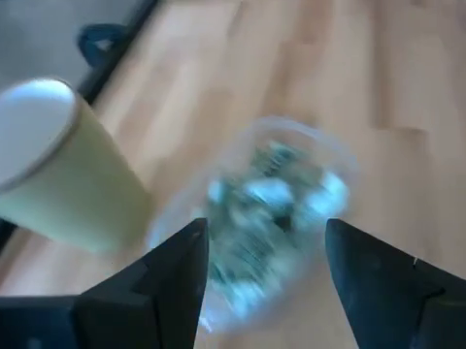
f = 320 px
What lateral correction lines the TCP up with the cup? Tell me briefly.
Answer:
124 millimeters to the left, approximately.
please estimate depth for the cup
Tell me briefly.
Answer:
Estimated at 170 millimeters.
